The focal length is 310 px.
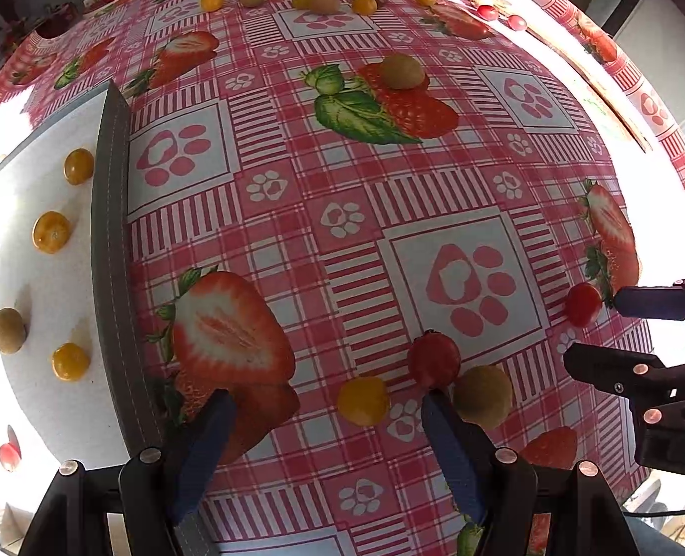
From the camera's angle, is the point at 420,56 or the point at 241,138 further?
the point at 420,56

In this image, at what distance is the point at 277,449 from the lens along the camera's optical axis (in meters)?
0.112

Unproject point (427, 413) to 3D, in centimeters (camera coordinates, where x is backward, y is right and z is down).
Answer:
(-10.5, 3.3, 5.0)

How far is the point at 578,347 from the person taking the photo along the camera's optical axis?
111 millimetres

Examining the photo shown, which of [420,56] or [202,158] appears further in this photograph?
[420,56]

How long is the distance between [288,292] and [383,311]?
0.041m

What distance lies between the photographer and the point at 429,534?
102 mm

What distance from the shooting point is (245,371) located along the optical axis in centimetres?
12.0

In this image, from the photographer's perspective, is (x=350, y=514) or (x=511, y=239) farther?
(x=511, y=239)

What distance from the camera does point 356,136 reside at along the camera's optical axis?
0.153m

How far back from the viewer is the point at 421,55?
180mm

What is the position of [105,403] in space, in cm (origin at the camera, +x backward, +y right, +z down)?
(-10.7, -11.5, 5.7)

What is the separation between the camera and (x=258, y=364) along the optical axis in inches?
4.78

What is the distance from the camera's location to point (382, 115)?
0.159 metres

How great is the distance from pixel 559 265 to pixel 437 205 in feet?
0.257

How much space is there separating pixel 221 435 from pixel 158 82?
0.781 ft

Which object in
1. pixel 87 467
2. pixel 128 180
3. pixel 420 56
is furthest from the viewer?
pixel 420 56

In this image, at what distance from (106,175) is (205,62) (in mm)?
124

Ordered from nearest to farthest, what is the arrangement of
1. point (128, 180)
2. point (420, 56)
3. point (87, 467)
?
point (87, 467) → point (128, 180) → point (420, 56)

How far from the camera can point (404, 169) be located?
14.9cm

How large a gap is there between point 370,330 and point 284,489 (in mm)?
79

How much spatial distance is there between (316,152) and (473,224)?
87 mm

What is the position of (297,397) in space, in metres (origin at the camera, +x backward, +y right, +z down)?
(-0.119, -0.018, 0.049)
